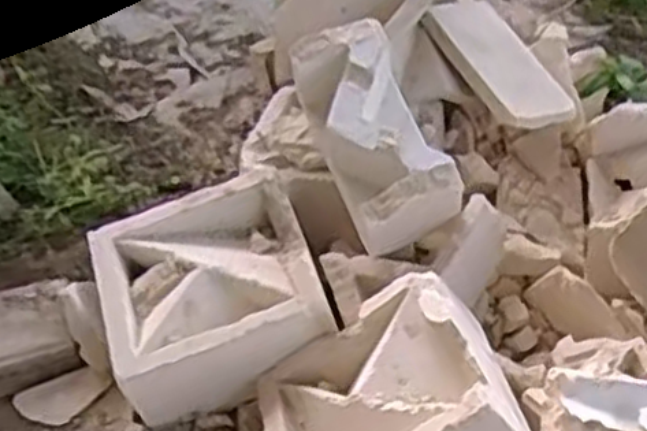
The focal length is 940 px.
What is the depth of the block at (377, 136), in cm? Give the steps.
Edge pixels: (327, 29), (422, 237)
Physical size ≈ 23.0 cm
Size in pixels = √((422 − 327)² + (237 − 29)²) = 229 px
Depth = focal length × physical size ÷ size in pixels = 940 × 23.0 ÷ 229 = 94.4 cm
